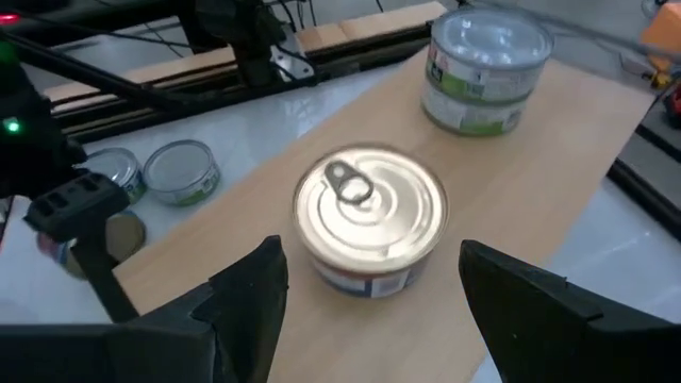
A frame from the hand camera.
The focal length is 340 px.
Question: Can you tell me the distance from the gripper's fingers to the tin @ column 369, row 200?
Options: 50 mm | 31 mm | 81 mm
Answer: 81 mm

